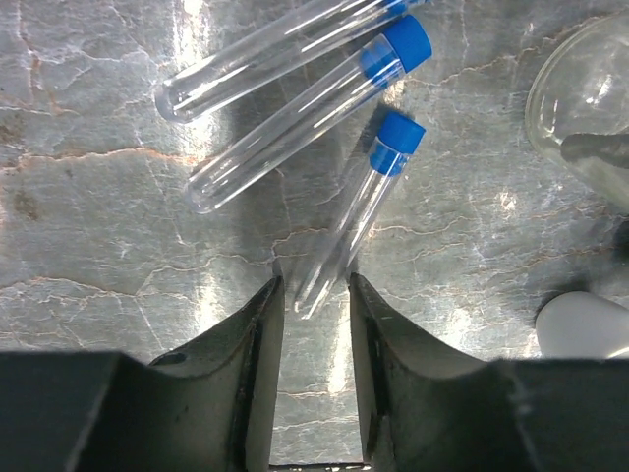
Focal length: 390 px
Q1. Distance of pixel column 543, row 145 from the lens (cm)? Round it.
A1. Approx. 13 cm.

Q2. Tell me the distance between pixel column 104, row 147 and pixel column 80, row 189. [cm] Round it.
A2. Approx. 2 cm.

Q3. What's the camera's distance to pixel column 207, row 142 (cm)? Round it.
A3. Approx. 12 cm.

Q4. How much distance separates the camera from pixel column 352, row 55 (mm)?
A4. Approx. 110 mm.

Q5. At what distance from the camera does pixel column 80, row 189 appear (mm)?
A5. Approx. 124 mm.

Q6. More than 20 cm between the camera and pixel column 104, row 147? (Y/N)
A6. N.

